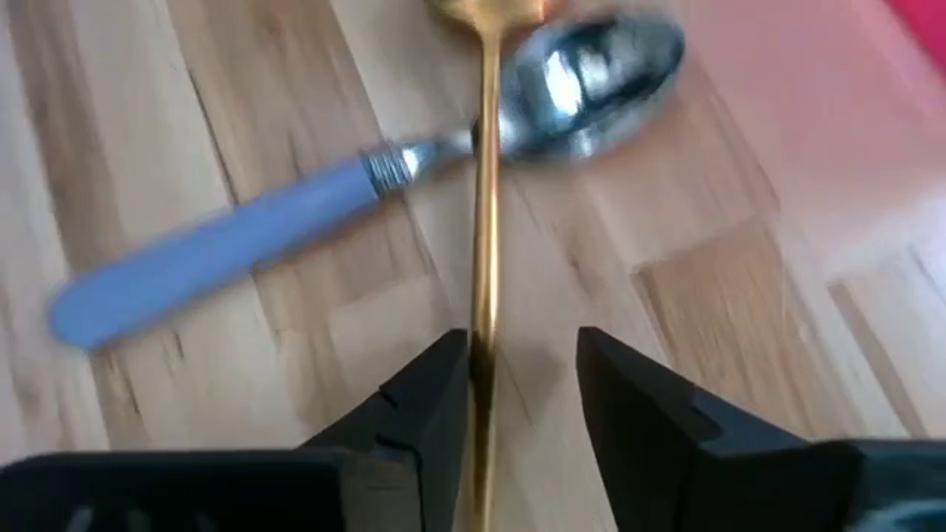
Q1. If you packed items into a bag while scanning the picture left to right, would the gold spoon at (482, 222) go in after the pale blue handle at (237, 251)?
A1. yes

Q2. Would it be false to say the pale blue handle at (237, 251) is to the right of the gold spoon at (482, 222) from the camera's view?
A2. yes

